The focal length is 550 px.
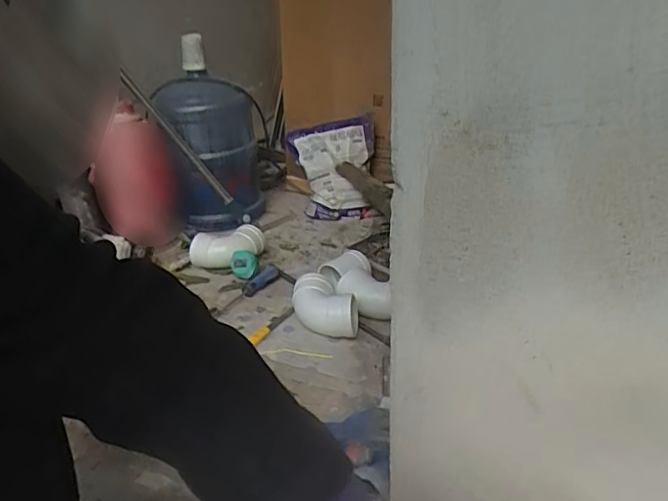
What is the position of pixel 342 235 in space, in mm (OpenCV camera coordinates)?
(23, -39, 1462)

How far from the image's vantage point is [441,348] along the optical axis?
1.595 ft

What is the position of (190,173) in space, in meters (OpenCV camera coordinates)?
(-0.367, -0.198, 1.402)

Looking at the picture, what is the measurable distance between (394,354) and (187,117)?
97.9 cm

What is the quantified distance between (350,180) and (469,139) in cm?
108.2

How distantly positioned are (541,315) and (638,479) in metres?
0.17

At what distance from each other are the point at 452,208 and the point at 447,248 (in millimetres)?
36

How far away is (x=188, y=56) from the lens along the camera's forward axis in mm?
1309

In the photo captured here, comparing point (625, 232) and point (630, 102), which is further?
point (625, 232)

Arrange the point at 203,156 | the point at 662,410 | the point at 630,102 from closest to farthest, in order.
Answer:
the point at 630,102
the point at 662,410
the point at 203,156

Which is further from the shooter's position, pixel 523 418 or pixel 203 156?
pixel 203 156

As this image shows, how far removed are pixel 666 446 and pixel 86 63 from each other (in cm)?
138.0

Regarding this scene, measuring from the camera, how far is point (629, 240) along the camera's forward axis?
15.19 inches

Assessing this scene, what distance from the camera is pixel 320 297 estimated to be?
3.450 feet

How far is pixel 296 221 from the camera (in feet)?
5.10

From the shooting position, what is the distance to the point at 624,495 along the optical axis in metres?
0.47

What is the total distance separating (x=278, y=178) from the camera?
68.89 inches

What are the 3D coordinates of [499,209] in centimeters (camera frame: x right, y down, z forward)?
(12.4, -3.1, 40.8)

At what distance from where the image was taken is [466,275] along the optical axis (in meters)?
0.44

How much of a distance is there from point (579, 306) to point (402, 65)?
223 millimetres

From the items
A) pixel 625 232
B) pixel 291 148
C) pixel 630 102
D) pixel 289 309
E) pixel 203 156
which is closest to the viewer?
pixel 630 102

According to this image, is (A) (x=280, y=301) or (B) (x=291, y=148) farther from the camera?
(B) (x=291, y=148)

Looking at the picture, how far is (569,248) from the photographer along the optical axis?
40.4cm
